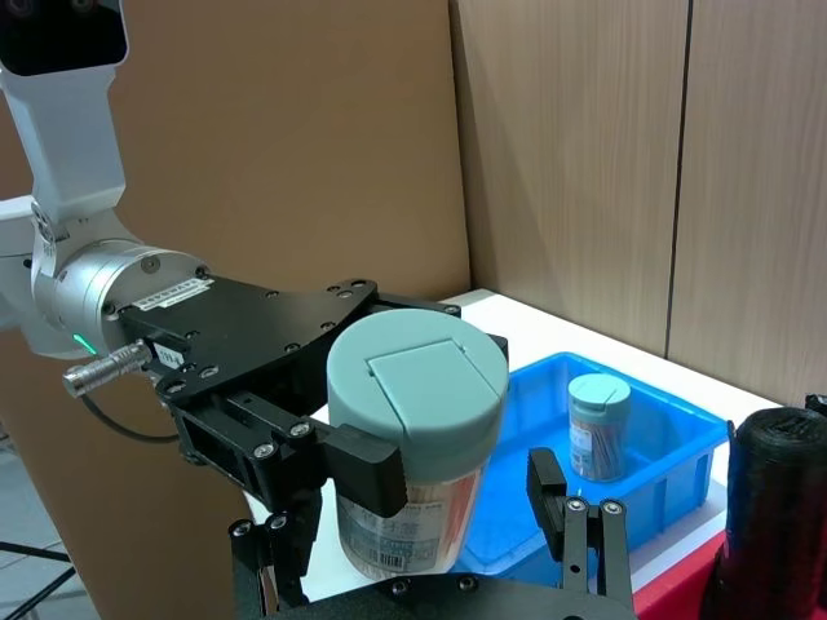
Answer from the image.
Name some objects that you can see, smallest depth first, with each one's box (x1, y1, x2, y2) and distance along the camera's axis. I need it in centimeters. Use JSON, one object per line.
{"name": "plastic jar with teal lid", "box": [327, 309, 508, 580], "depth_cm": 13.0}
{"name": "black plastic bag roll", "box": [700, 408, 827, 620], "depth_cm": 23.7}
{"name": "red cloth", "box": [634, 532, 827, 620], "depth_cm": 26.7}
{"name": "plastic jar with teal lid", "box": [569, 373, 631, 482], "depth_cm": 40.7}
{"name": "blue plastic bin", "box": [455, 353, 728, 584], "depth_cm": 42.2}

